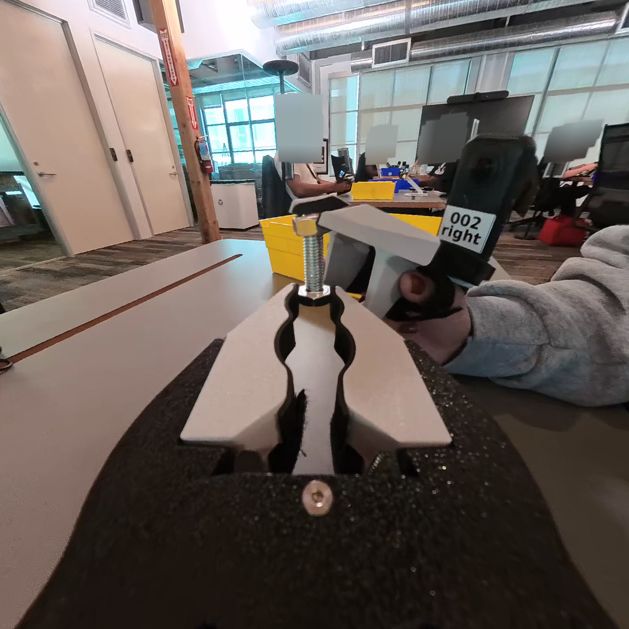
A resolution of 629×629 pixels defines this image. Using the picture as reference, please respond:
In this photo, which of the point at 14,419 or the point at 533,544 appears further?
the point at 14,419

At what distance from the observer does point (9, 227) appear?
2873 mm

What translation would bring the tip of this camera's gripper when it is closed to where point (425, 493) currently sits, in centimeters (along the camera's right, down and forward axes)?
(2.1, 4.9, -10.2)

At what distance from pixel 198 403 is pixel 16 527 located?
0.190m

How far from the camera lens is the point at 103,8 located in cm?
320.8

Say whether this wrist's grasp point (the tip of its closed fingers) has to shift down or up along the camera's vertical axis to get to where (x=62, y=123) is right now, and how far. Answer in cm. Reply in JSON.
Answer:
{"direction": "up", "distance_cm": 218.6}

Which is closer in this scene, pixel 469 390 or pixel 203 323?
pixel 469 390

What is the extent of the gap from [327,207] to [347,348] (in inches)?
2.95

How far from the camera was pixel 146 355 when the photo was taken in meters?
0.299

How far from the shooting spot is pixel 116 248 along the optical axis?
3.585 m

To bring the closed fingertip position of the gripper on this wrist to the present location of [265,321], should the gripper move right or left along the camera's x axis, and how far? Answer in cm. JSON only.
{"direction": "left", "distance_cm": 2.0}

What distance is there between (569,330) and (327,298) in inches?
8.49

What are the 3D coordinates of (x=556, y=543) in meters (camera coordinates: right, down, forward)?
(0.044, 0.041, 0.048)

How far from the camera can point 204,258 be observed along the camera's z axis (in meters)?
0.651

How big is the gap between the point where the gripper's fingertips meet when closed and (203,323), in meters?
0.262

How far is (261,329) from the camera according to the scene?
10.0 cm

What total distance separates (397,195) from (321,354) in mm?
2021

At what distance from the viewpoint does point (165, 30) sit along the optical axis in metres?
2.685

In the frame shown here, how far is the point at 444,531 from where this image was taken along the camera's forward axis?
1.80 inches

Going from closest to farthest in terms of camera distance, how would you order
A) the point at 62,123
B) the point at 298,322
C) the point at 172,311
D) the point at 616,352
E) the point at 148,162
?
the point at 616,352, the point at 298,322, the point at 172,311, the point at 62,123, the point at 148,162

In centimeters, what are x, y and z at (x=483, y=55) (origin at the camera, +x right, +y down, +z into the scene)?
(312.7, -479.5, 488.7)

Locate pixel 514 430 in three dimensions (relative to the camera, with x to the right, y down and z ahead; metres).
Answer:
(0.154, 0.089, 0.202)

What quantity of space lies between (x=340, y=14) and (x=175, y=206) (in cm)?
393.3

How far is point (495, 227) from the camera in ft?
0.646

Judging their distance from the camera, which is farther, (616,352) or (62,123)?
(62,123)

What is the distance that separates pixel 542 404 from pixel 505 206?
0.168 metres

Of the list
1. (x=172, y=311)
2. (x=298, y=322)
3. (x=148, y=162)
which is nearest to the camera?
(x=298, y=322)
